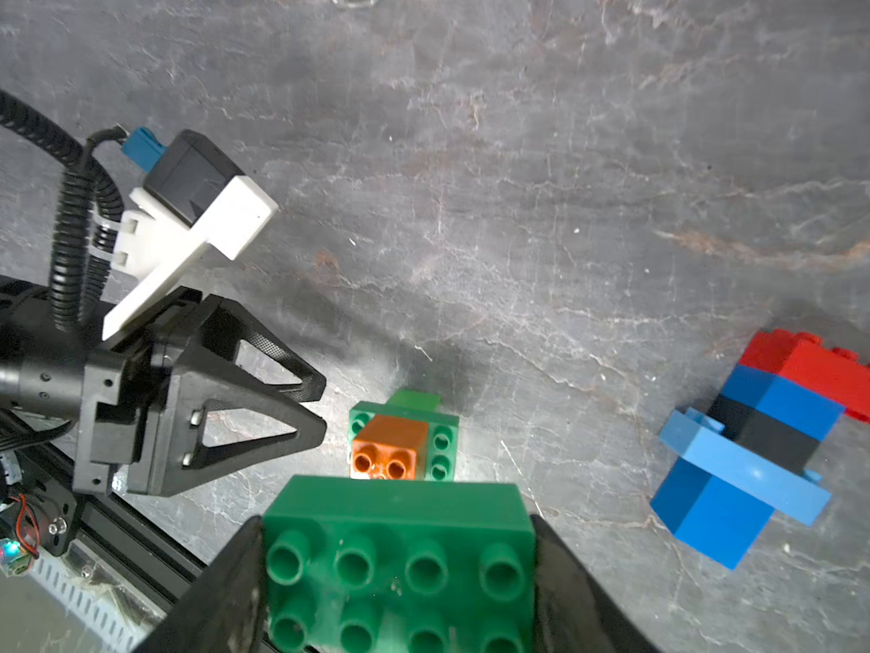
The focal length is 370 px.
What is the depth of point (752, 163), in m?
0.21
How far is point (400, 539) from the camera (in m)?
0.08
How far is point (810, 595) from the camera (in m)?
0.21
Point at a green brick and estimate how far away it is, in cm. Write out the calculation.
Location: (397, 509)
Edge pixels: (265, 564), (536, 564)
Size in pixels = 536 - 265 = 271 px
Real size: about 6.1 cm
Depth = focal length * real size / size in pixels = 370 * 6.1 / 271 = 8.3 cm
